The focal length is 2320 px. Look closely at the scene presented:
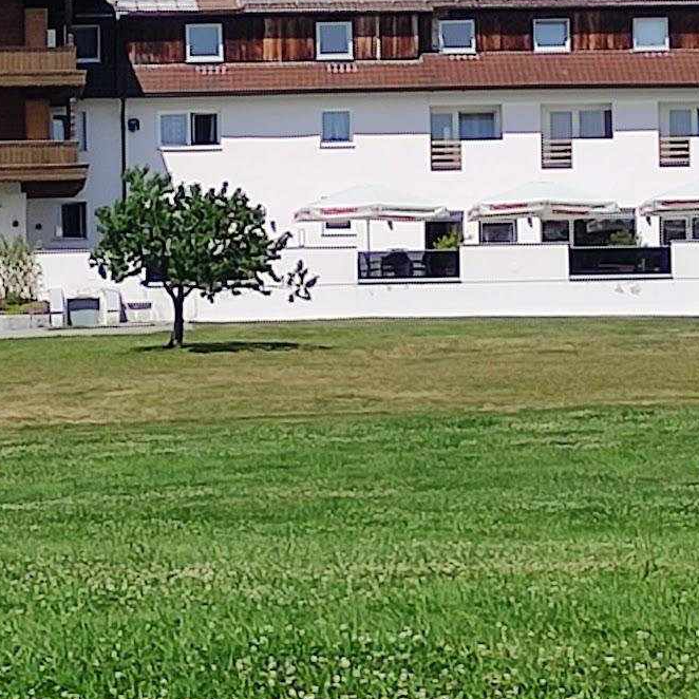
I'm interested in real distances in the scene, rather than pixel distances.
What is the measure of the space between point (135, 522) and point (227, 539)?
2.41 meters

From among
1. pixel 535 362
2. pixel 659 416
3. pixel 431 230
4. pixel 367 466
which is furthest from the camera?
pixel 431 230

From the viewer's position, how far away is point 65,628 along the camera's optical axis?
12.0 meters

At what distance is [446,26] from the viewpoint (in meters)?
75.0

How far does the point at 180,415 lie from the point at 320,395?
141 inches

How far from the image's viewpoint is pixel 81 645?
451 inches

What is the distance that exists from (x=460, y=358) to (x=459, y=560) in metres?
31.2

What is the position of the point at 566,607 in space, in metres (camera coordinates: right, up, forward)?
(1.14, -1.36, 12.40)

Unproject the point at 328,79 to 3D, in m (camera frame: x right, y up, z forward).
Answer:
(-0.65, 8.61, 73.72)

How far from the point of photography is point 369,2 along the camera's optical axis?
7447cm

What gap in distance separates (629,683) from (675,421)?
22.6 m

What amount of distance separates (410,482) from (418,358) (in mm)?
22256

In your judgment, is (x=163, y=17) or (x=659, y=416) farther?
(x=163, y=17)

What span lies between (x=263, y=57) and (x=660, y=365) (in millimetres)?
33119

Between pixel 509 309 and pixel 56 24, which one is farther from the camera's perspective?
pixel 56 24

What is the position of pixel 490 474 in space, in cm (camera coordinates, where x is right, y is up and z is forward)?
(150, -133, 2492)

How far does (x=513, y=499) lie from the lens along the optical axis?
70.6 feet

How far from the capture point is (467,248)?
200ft

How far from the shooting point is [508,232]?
242ft

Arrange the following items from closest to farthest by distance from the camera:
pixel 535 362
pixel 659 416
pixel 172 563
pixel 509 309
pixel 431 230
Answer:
pixel 172 563 → pixel 659 416 → pixel 535 362 → pixel 509 309 → pixel 431 230

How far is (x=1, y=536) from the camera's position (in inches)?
725

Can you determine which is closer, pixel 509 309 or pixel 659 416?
pixel 659 416

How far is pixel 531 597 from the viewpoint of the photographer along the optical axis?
12.8m
